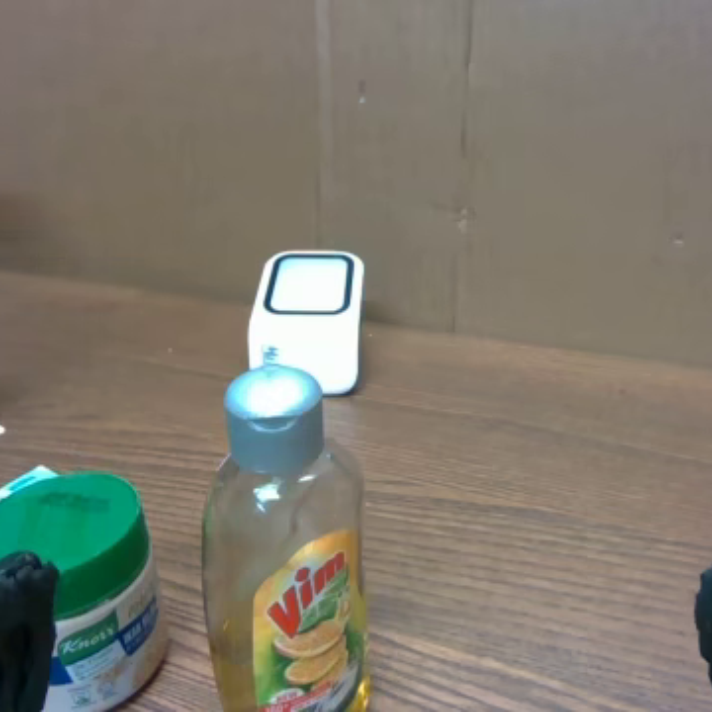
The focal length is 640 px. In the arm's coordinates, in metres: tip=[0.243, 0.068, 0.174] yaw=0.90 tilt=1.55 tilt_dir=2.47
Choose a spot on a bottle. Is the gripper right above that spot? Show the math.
Bottle: at (285, 602)
Spot straight below the gripper: below the image
Error right in the image ≈ -0.034 m
Error up in the image ≈ 0.086 m
Image right, in the arm's axes = (cos(yaw), sin(yaw)) = (cos(0.90), sin(0.90)) = (0.622, 0.783)
Image up, in the arm's axes = (-sin(yaw), cos(yaw)) = (-0.783, 0.622)
Move = error right × image right + error up × image up = -0.034 × (0.622, 0.783) + 0.086 × (-0.783, 0.622) = (-0.088, 0.027) m
Goal = tip + move = (0.243, 0.068) + (-0.088, 0.027) = (0.155, 0.095) m
Length of the move = √((-0.088)² + 0.027²) = 0.092 m
Lined up (within 0.02 m)? 0.092 ≥ 0.02, so no
